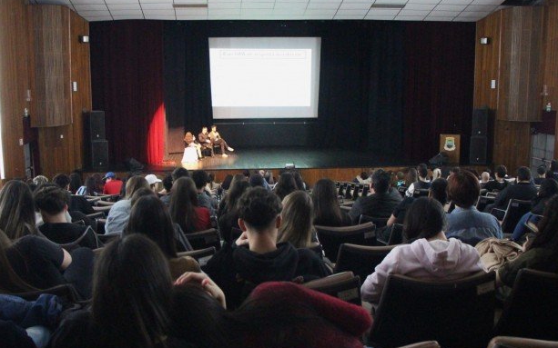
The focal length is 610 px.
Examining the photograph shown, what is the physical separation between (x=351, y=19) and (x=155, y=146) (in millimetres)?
5808

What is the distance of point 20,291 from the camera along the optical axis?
93.3 inches

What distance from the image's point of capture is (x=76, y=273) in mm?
2714

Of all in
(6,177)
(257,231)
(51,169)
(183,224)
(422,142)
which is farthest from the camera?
(422,142)

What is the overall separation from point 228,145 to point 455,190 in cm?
1328

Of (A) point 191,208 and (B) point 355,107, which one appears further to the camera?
(B) point 355,107

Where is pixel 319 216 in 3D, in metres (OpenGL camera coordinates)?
(0.30, -0.32, -4.49)

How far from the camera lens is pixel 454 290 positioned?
238 centimetres

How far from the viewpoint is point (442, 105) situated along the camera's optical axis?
1592 cm

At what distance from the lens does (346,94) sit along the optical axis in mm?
17155

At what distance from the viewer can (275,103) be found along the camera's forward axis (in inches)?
638

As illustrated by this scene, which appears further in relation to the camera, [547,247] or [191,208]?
[191,208]

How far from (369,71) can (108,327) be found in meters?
16.1

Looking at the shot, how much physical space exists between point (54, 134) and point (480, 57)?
10428 millimetres

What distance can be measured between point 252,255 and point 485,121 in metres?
13.5

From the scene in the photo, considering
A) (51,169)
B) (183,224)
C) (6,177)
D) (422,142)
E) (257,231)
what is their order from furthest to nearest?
(422,142) → (51,169) → (6,177) → (183,224) → (257,231)

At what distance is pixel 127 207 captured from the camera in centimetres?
471

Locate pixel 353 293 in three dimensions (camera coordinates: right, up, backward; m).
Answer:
(0.27, -0.44, -2.24)

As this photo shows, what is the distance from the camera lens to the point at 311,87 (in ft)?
54.2

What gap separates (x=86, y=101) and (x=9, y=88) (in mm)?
4009

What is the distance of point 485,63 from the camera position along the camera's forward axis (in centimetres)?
1522

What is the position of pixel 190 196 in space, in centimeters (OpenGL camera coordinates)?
(-66, -17, -450)
